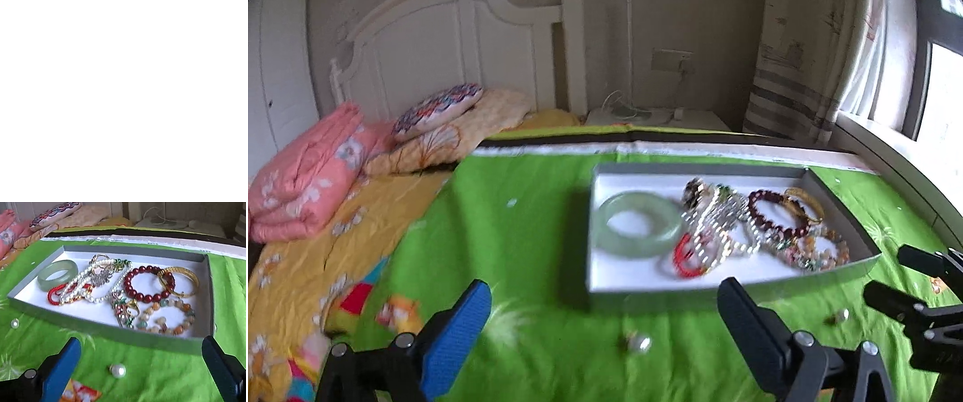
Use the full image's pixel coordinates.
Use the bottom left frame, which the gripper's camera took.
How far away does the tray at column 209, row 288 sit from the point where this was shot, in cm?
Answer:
~19.4 cm.
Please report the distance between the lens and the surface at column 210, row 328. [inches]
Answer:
~6.0 in.
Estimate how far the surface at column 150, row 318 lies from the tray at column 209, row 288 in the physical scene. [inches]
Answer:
~3.3 in.
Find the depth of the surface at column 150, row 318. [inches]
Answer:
~7.9 in.
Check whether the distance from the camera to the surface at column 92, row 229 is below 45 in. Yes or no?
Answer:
Yes.
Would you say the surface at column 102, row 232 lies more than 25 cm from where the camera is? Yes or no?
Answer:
Yes.
